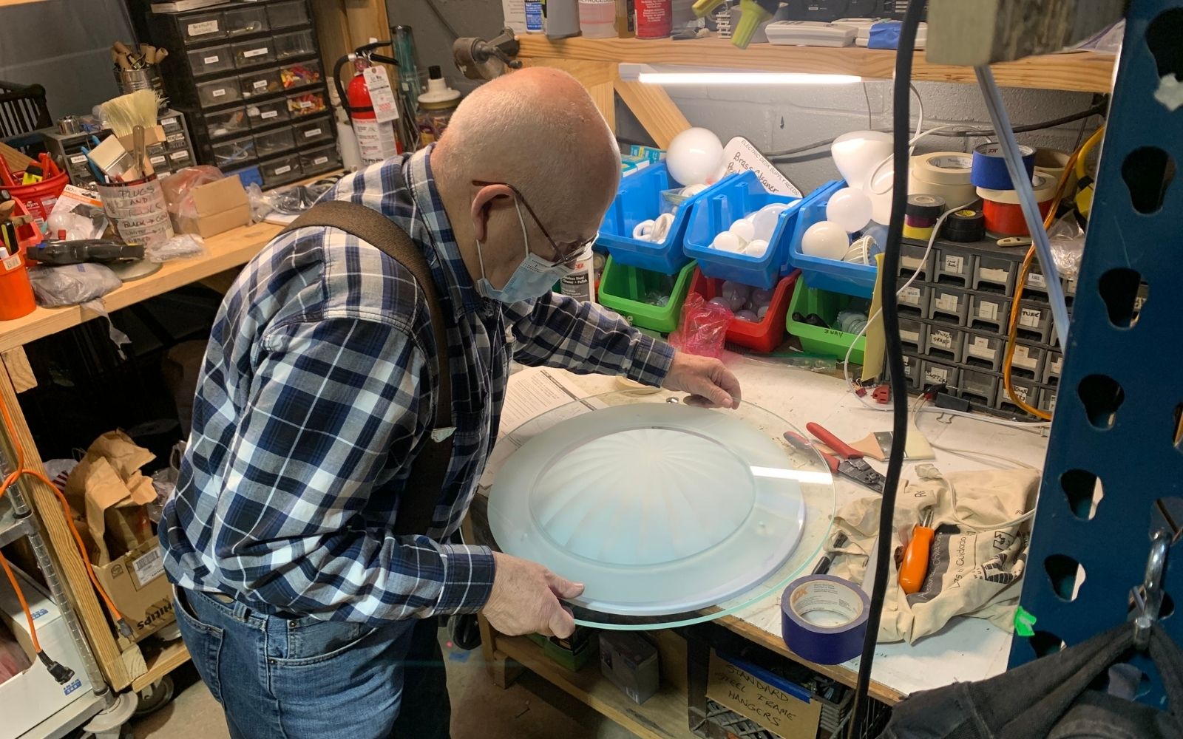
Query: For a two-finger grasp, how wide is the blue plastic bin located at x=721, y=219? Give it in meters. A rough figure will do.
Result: It's about 0.18 m across.
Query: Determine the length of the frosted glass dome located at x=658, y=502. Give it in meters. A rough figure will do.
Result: I'd guess 0.43 m.
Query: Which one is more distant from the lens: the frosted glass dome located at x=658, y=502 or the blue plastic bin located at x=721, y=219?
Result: The blue plastic bin is further.
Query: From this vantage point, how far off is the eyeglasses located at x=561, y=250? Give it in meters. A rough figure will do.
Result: It's about 1.39 m away.
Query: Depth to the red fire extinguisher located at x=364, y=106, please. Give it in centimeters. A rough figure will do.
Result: Around 232 cm.
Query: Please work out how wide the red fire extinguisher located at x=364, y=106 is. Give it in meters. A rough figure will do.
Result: Somewhere near 0.10 m.
